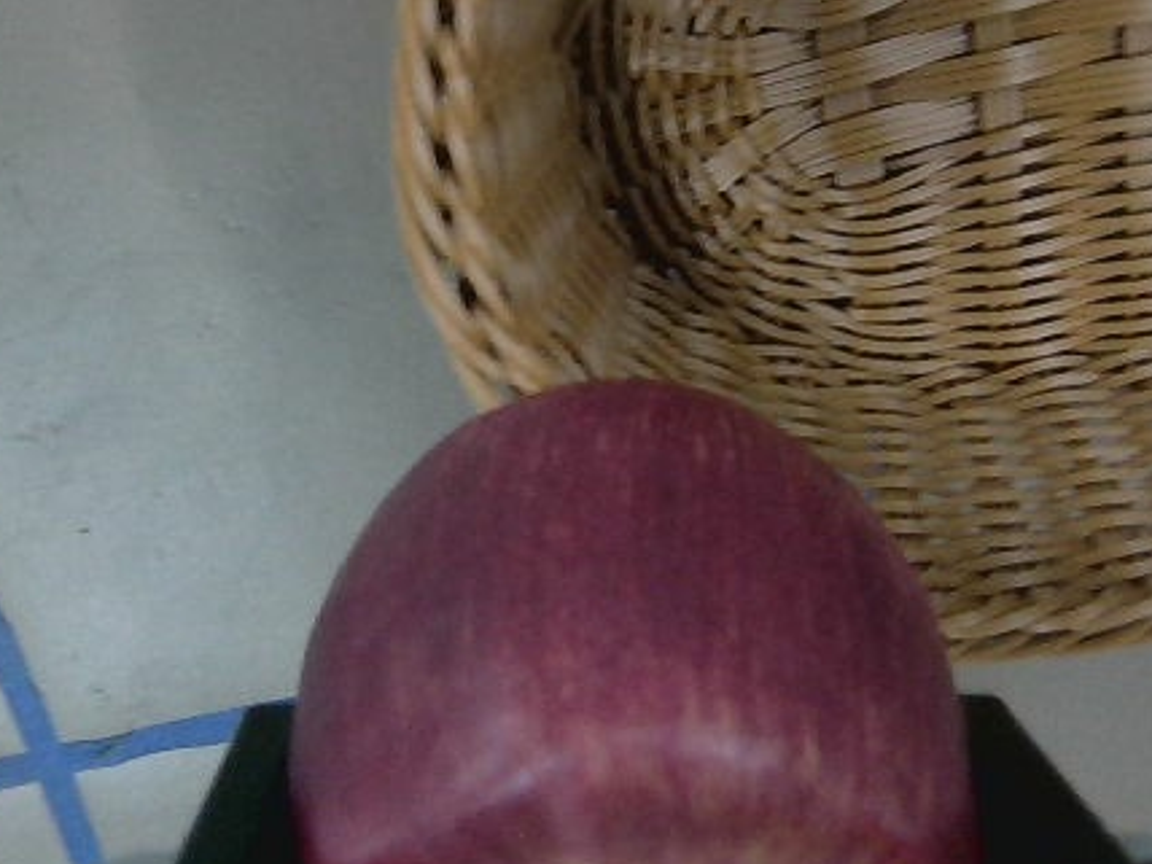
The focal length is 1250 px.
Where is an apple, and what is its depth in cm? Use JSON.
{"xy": [631, 695], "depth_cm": 12.5}
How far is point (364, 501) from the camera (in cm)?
32.3
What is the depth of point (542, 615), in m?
0.130
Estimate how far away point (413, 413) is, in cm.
31.5
